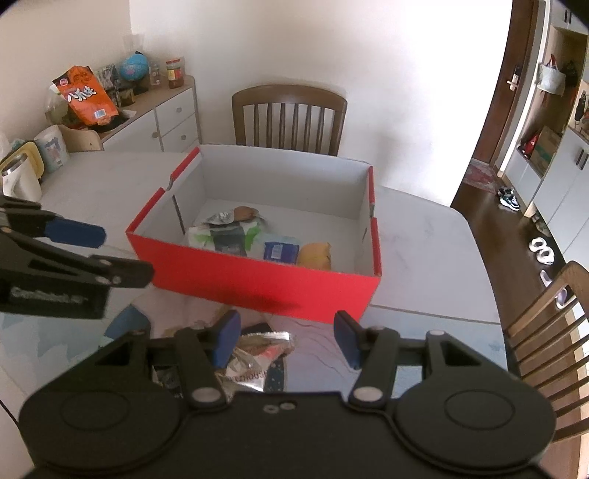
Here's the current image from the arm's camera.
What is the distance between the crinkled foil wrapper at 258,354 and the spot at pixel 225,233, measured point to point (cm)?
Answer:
Roughly 17.3 centimetres.
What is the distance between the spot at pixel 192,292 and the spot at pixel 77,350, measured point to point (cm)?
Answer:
Roughly 19.4 centimetres.
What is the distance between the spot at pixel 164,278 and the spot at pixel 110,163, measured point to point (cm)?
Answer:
Roughly 49.1 centimetres.
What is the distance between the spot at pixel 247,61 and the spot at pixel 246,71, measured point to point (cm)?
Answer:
Roughly 4.9 centimetres.
